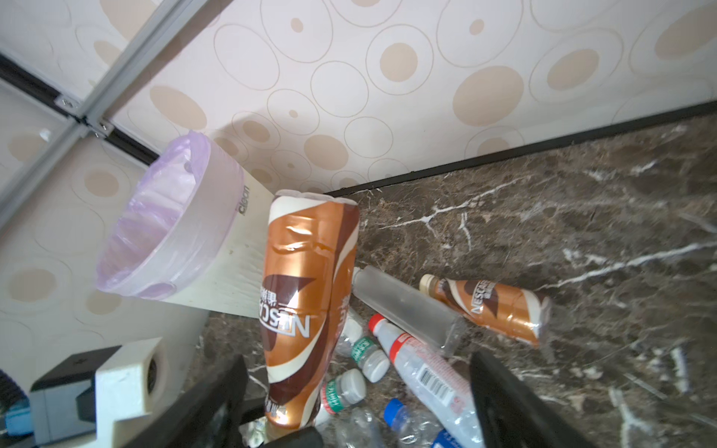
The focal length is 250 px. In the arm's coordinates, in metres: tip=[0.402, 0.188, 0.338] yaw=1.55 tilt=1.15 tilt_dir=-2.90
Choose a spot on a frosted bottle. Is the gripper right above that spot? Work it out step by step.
Frosted bottle: at (403, 306)
Going straight down, the gripper lands at: (481, 393)
Error right in the picture ≈ -0.073 m
Error up in the picture ≈ 0.103 m
Picture right, in the arm's axes = (cos(yaw), sin(yaw)) = (cos(1.55), sin(1.55)) = (0.021, 1.000)
Picture up, in the arm's axes = (-sin(yaw), cos(yaw)) = (-1.000, 0.021)
Move = error right × picture right + error up × picture up = -0.073 × (0.021, 1.000) + 0.103 × (-1.000, 0.021) = (-0.105, -0.071) m
Goal = tip + move = (0.402, 0.188) + (-0.105, -0.071) = (0.297, 0.117) m
Length of the move = √((-0.105)² + (-0.071)²) = 0.127 m
Lined up (within 0.02 m)? 0.127 ≥ 0.02, so no
